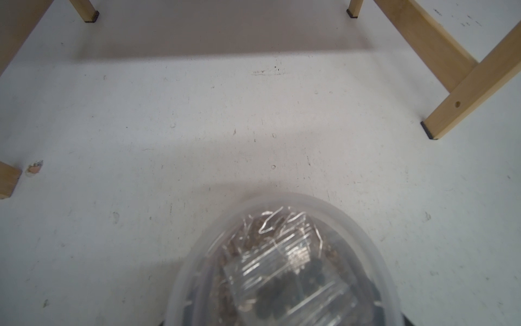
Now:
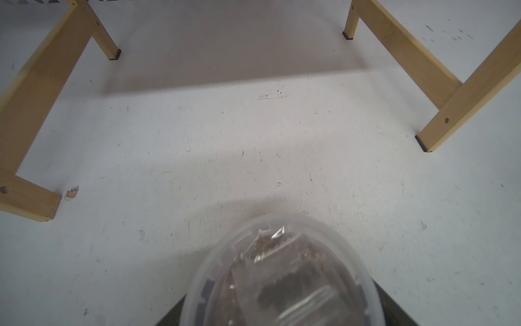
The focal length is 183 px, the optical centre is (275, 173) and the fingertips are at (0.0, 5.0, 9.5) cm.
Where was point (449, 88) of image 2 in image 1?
[463, 68]
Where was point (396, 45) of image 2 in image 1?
[406, 22]
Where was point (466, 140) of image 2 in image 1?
[473, 129]
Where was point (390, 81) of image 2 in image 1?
[396, 64]
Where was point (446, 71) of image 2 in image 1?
[461, 49]
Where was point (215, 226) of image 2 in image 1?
[200, 211]
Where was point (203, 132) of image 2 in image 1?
[191, 107]
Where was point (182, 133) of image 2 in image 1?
[166, 107]
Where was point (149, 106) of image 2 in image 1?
[130, 75]
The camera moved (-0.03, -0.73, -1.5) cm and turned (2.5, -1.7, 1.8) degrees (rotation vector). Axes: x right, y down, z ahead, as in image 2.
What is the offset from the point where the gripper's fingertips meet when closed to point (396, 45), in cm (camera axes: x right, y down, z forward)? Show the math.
In image 1: (406, 22)
Lens distortion: small
Without the rotation = (406, 22) rotated by (-2.5, 1.7, -1.8) degrees = (405, 28)
Disparity in y = 28 - 45 = -17 px
Pixels from centre = 28 - 173 = -145 px
Depth = (focal length * move down - pixels from centre * move ahead) / disparity = (183 * (-0.73) - (-145) * (-1.5)) / (-17) = (-133.59 - 217.5) / (-17) = -351.09 / (-17) = 20.7 cm
Right of the camera ≈ 13.7 cm
Down from the camera ≈ -13.7 cm
From the fingertips = (right, down, depth) - fingertips = (13.7, -13.7, 20.7) - (0.0, 5.0, 9.5) = (13.7, -18.7, 11.2) cm
Between the fingers? no
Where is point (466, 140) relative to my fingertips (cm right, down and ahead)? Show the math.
In image 1: (473, 129)
Lens distortion: small
Without the rotation = (473, 129) rotated by (-2.5, 1.7, -1.8) degrees = (482, 130)
Disparity in x = 482 - 466 = 16 px
Pixels from centre = 482 - 275 = 207 px
Depth = (focal length * move right - pixels from centre * move ahead) / disparity = (183 * (-0.03) - 207 * (-1.5)) / 16 = (-5.49 - (-310.5)) / 16 = 305.01 / 16 = 19.1 cm
Right of the camera ≈ 20.0 cm
Down from the camera ≈ -3.3 cm
From the fingertips = (right, down, depth) - fingertips = (20.0, -3.3, 19.1) - (0.0, 5.0, 9.5) = (20.0, -8.3, 9.6) cm
Between the fingers? no
